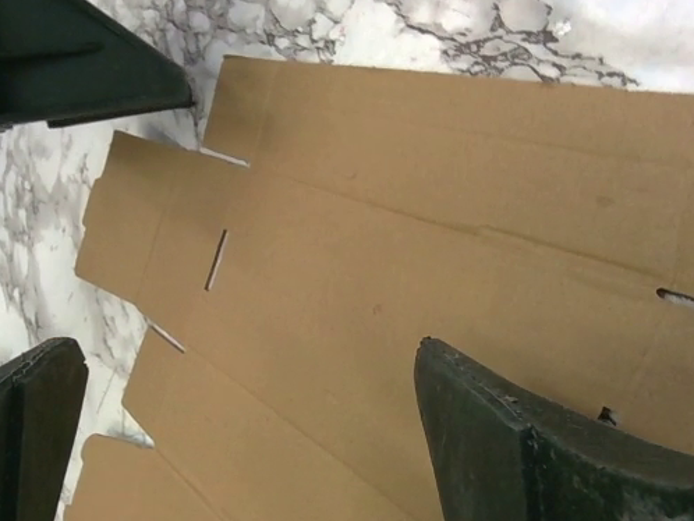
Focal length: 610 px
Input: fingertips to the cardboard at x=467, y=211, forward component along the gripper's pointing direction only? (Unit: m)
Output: Something like 0.057 m.
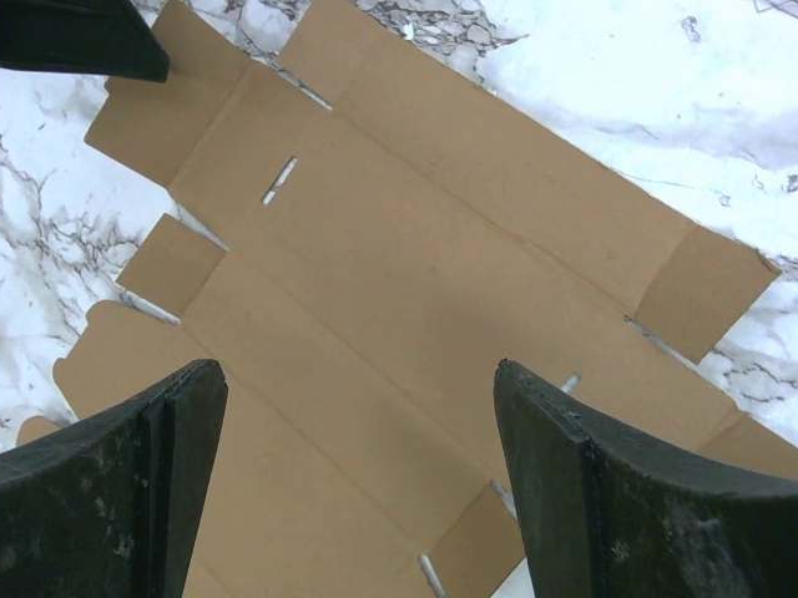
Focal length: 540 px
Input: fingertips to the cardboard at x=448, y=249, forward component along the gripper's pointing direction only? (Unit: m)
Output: Something like 0.103 m.
